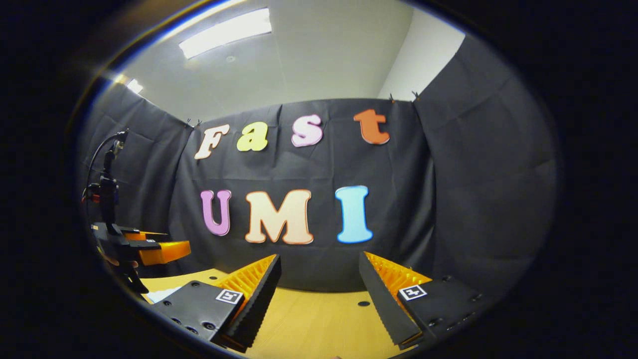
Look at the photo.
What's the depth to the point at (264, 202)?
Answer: About 79.5 cm.
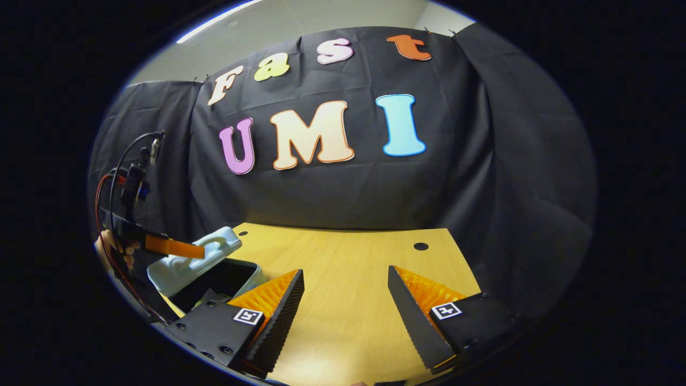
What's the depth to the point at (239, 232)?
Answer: About 78.2 cm.
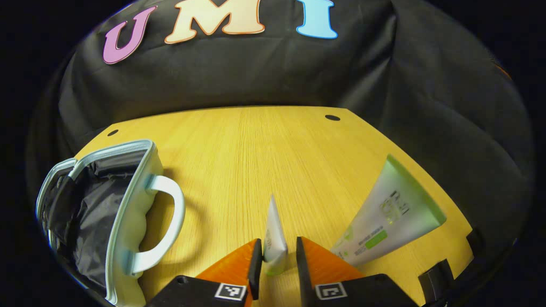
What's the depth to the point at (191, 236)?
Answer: About 16.8 cm.
